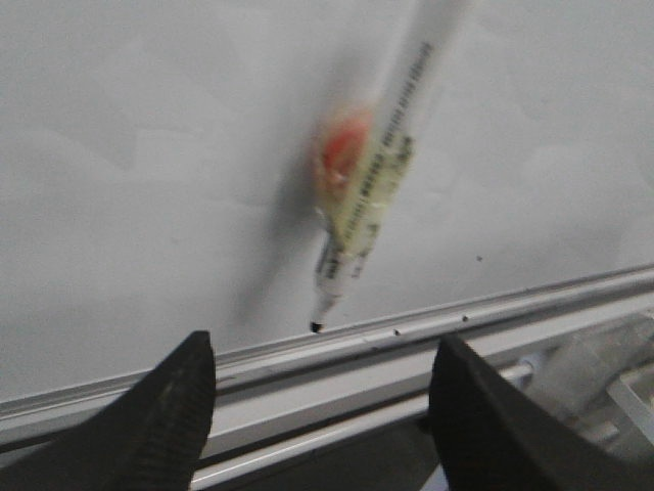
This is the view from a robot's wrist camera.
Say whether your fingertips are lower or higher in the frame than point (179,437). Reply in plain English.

The fingertips are higher in the frame.

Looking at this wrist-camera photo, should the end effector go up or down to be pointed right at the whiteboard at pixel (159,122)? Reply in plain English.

Up.

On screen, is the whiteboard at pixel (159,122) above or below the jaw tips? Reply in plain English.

The whiteboard at pixel (159,122) appears above the jaw tips in the photo.

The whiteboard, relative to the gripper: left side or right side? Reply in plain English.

Left.

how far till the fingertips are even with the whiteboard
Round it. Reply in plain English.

Looks like 2 inches.

